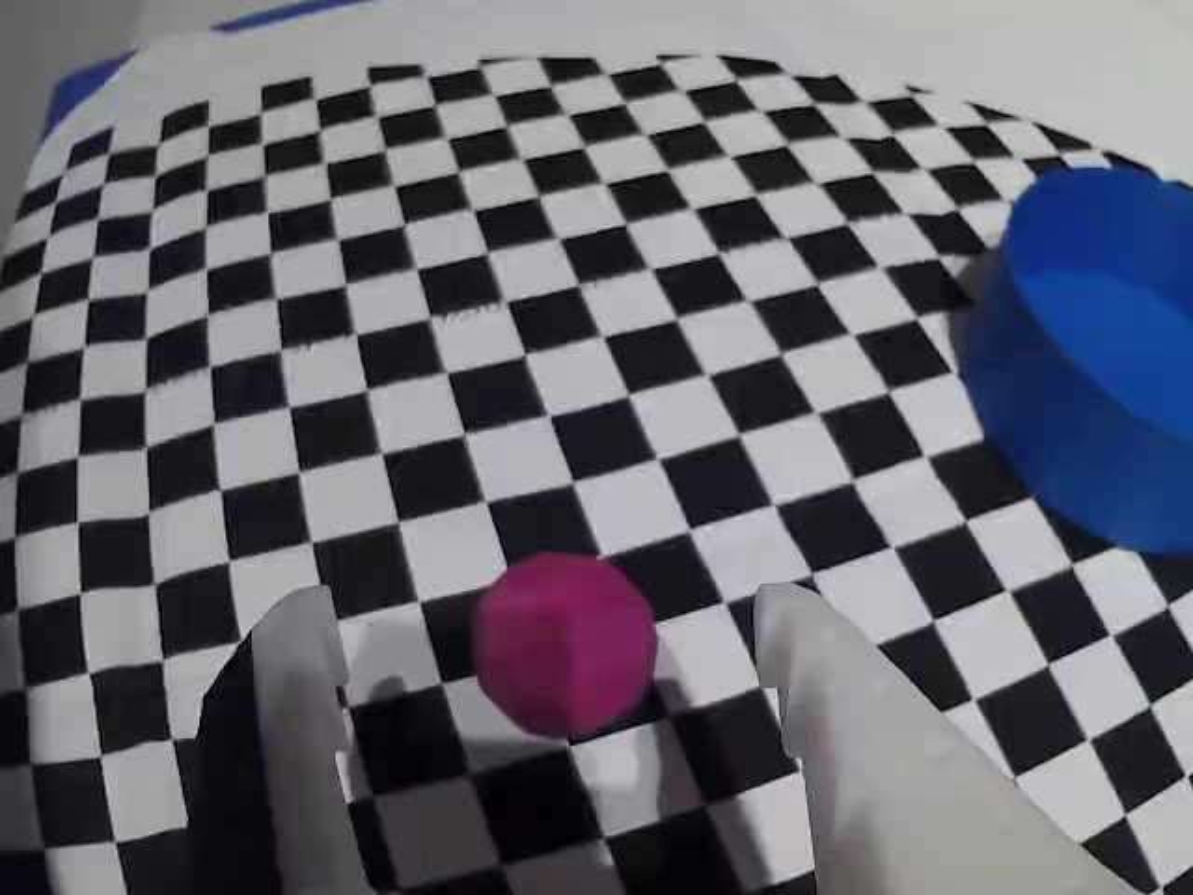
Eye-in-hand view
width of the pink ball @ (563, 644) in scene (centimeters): 3.3
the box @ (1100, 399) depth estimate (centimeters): 20.0
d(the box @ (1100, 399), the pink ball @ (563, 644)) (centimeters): 12.1
